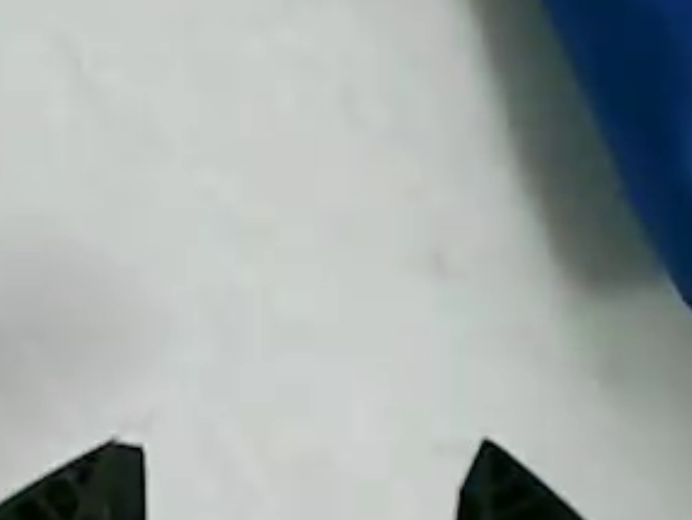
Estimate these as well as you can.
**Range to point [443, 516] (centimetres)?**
20.4 cm

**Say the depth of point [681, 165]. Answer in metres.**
0.183 m

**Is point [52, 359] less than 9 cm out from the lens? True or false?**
false

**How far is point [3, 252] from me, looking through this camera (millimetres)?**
195 mm

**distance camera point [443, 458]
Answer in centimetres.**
20.3 cm

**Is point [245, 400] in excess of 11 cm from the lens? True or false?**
true

